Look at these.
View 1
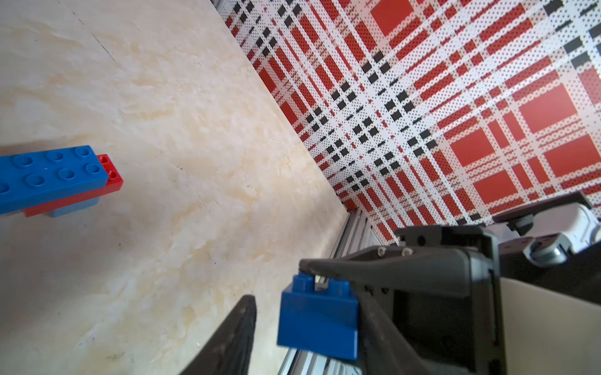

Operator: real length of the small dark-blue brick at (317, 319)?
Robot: 32 millimeters
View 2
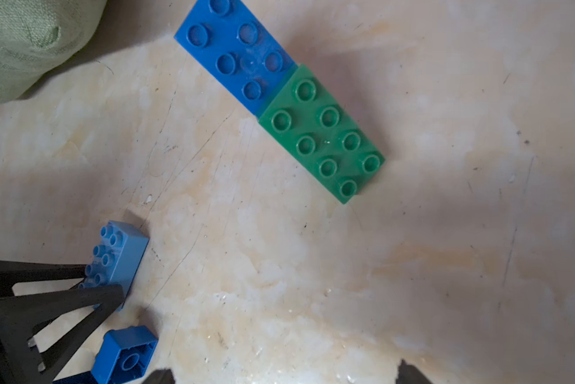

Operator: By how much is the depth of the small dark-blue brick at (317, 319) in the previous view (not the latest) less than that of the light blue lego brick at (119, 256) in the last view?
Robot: 148 millimeters
